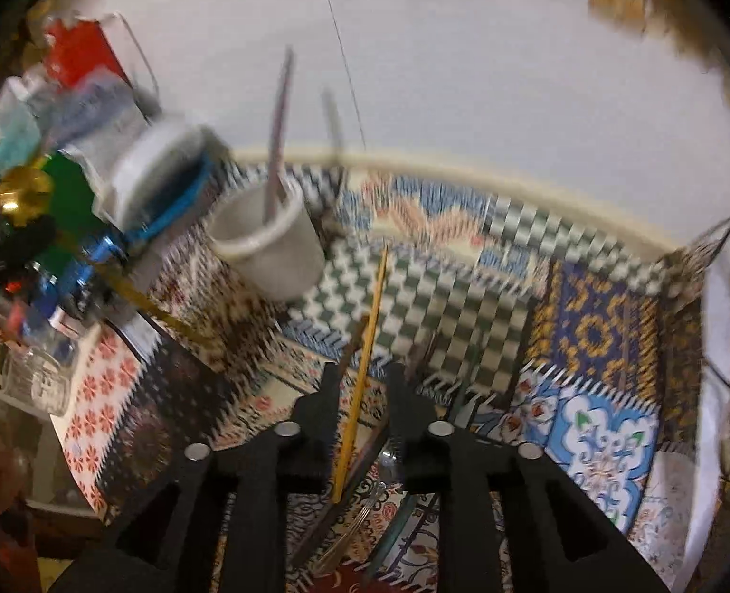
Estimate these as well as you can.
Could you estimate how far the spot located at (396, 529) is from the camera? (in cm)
17 centimeters
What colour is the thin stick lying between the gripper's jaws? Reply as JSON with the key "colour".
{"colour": "yellow"}
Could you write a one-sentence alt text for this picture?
An open black gripper reaches over a table with a patchwork-patterned cover, where sticks, a fork and a cup are set out near a pile of clutter.
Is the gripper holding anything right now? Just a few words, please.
Nothing; its jaws are open
